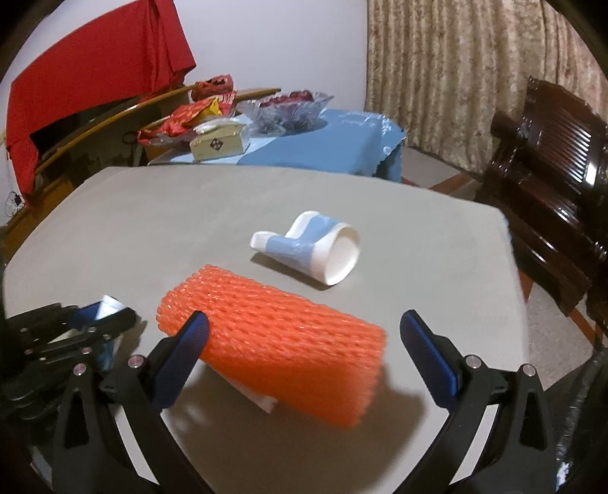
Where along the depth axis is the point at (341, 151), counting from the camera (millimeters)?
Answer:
434 millimeters
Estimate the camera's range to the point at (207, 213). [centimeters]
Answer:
29.6 centimeters
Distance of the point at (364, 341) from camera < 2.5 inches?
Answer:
No
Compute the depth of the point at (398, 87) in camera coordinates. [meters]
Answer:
1.595 meters
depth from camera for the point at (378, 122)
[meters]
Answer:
0.652 meters
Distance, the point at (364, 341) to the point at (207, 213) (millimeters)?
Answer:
262 millimeters
